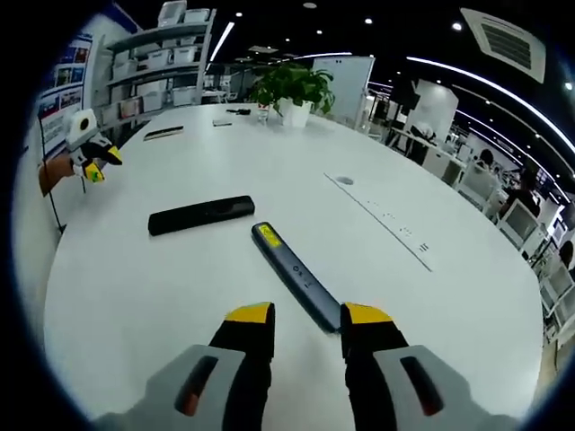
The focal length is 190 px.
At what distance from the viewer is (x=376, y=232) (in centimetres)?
27.6

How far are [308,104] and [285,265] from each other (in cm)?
74.0

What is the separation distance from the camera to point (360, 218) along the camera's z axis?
0.974 feet

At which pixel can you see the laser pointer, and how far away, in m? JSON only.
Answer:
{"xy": [294, 269], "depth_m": 0.180}

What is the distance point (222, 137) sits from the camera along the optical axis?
50.4 cm

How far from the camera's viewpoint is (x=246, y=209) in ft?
0.791

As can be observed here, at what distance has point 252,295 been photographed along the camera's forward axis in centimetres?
16.2

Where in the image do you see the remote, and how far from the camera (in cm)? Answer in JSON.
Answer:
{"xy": [200, 215], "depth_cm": 21.2}

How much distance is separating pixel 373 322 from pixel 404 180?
0.536 metres

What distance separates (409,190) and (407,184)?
47 mm

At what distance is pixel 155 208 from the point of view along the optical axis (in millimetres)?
219

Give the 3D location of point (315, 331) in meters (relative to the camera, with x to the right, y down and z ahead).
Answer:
(0.010, 0.098, 0.146)

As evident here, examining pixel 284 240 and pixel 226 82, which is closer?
pixel 284 240

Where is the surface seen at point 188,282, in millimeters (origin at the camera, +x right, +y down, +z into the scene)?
(-114, 61, 154)

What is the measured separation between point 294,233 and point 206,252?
111 millimetres

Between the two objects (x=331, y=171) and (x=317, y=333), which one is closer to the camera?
(x=317, y=333)

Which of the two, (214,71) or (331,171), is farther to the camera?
(214,71)

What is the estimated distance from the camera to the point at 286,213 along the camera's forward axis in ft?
0.883

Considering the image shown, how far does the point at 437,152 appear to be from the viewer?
2.250 m
